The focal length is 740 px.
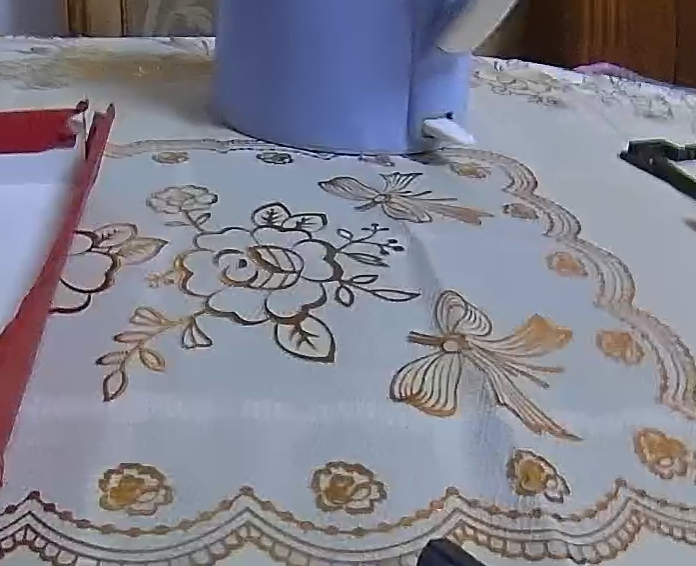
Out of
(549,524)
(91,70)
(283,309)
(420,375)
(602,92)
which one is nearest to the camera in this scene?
(549,524)

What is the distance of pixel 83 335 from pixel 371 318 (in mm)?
93

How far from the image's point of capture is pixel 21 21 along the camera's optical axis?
0.865 m

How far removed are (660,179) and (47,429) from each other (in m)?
0.371

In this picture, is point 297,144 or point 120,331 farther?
point 297,144

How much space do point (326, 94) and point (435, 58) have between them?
59mm

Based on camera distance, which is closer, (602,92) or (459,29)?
(459,29)

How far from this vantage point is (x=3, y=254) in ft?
0.837

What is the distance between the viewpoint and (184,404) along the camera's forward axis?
0.199 metres

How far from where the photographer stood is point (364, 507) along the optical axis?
17.3 centimetres

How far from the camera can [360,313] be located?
247mm

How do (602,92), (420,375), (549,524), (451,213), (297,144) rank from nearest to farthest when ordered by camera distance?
(549,524)
(420,375)
(451,213)
(297,144)
(602,92)

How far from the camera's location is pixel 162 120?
1.337 ft

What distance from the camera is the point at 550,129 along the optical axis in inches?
18.40

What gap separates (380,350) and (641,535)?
97 mm

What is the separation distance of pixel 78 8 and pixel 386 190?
628 mm

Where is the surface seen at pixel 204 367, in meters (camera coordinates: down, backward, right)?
(0.024, -0.214, -0.042)

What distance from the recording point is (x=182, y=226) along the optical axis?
0.291 meters

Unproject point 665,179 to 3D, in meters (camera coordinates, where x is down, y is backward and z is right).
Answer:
(-0.065, -0.417, 0.191)

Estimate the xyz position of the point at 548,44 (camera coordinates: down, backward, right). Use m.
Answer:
(-0.338, -1.001, 0.293)

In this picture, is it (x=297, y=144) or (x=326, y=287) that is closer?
(x=326, y=287)

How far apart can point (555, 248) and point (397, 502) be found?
16.9 cm

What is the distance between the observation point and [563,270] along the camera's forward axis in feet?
0.961
